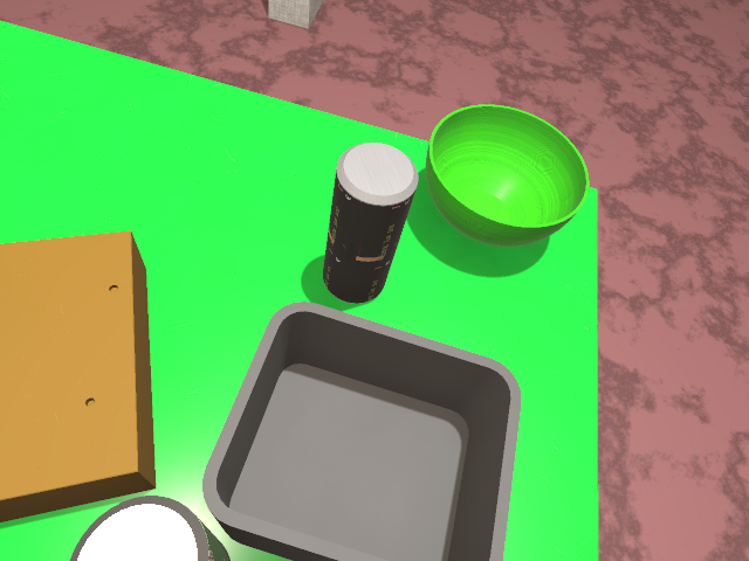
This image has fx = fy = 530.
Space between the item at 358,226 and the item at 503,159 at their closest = 5.2 cm
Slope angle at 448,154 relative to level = 57°
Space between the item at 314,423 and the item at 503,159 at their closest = 12.6 cm
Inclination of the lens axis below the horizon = 57°
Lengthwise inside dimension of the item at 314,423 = 14.5 cm
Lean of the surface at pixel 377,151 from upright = 90°
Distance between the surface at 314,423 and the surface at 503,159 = 31.0 cm
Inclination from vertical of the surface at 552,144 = 6°
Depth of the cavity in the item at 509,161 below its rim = 6.9 cm
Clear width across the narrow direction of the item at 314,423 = 11.8 cm
